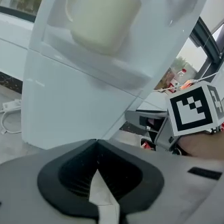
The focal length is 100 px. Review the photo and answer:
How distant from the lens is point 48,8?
96 mm

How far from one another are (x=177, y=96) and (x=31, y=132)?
0.42m

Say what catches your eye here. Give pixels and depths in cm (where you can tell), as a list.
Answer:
- white water dispenser (77, 99)
- cream mug (103, 18): 9.1 cm

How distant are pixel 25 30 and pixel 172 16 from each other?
1.843ft

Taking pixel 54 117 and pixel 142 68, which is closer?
pixel 142 68

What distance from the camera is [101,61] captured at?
15.6cm

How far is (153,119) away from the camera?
7.78 inches

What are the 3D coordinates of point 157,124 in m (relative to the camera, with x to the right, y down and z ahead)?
(0.085, 0.026, 0.196)

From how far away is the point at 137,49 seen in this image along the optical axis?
0.20 m

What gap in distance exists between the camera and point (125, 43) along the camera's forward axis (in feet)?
0.60

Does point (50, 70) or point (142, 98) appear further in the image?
point (142, 98)

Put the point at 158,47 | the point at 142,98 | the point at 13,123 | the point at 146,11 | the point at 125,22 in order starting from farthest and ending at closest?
the point at 13,123, the point at 142,98, the point at 158,47, the point at 146,11, the point at 125,22

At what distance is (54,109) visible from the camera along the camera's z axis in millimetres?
239

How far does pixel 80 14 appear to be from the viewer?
91mm

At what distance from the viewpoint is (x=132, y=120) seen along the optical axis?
0.24m

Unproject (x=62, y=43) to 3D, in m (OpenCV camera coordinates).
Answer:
(-0.080, -0.111, 0.133)

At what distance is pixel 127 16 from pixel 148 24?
104 mm

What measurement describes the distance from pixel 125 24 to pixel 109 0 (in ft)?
0.12
